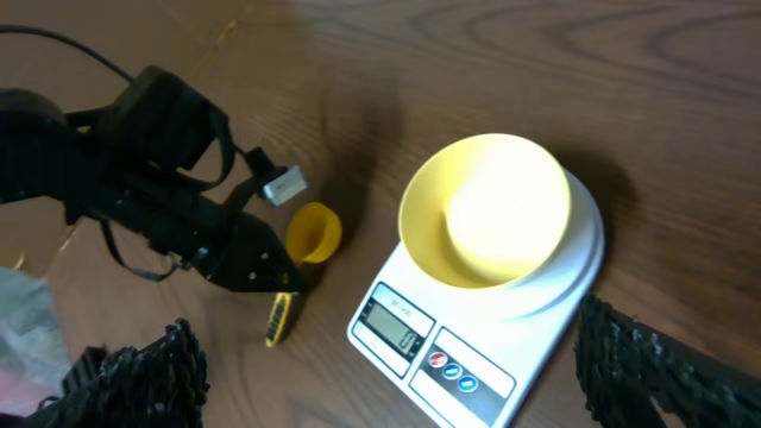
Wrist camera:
What direction, left or right, puts the gripper in line with the white scale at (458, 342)?
(A) right (B) left
Answer: A
how far do the fingers have to go forward to get to the white scale
(A) 22cm (B) 15cm
Answer: B
